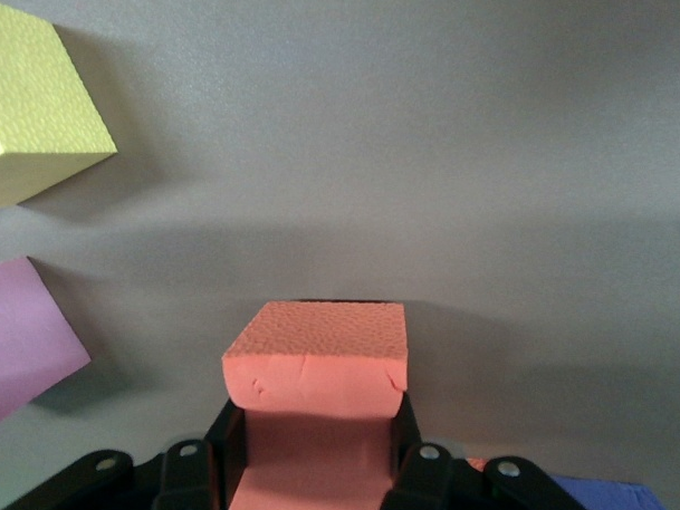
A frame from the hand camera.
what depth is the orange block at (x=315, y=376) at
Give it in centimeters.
13.2 centimeters

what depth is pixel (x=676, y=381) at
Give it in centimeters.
19.0 centimeters

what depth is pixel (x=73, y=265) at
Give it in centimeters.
21.6 centimeters

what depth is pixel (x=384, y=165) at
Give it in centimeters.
18.6 centimeters

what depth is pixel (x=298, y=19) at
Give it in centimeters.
17.8 centimeters

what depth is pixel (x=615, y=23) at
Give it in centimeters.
16.4 centimeters

